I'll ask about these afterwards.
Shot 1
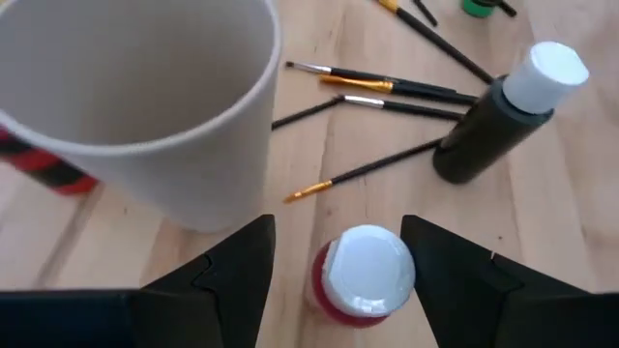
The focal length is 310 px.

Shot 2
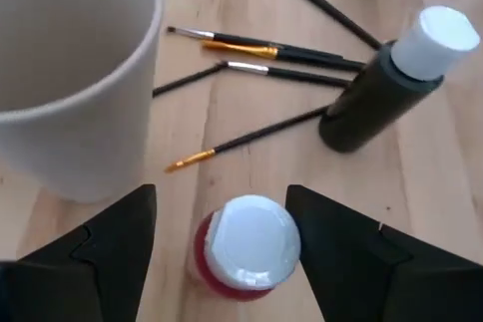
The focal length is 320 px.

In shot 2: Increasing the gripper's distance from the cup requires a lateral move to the right.
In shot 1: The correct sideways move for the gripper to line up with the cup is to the left.
